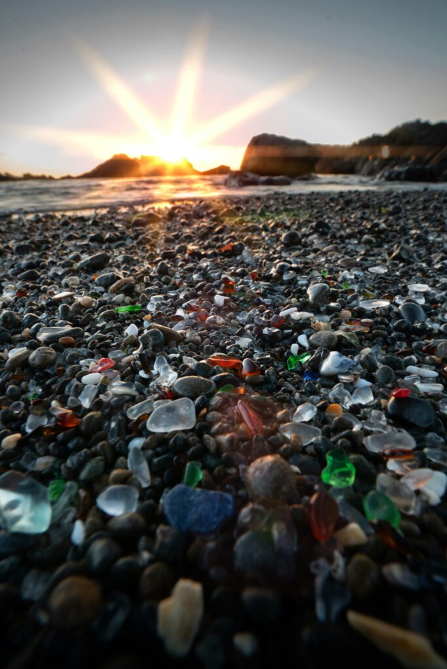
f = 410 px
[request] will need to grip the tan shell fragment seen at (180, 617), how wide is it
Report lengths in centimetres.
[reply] 1 cm
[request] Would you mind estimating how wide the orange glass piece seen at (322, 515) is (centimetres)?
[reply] 1 cm
